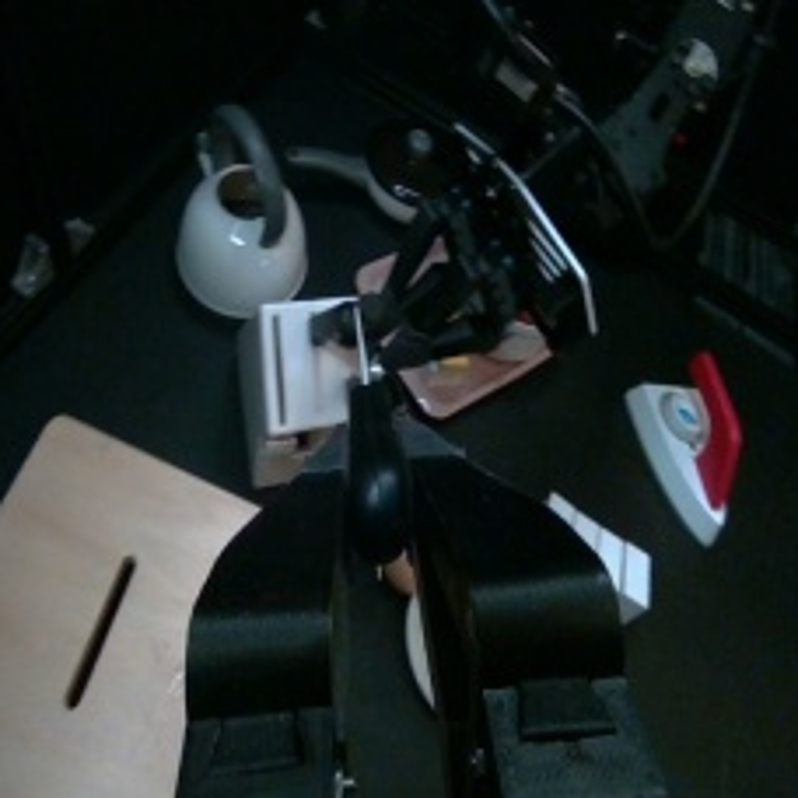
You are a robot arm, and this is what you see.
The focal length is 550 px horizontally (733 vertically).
1. If the wrist turned the camera toward the white kettle, would it be turning left or right?
left
2. Which vertical edge of the picture, right or left, is furthest from the white kettle?
right
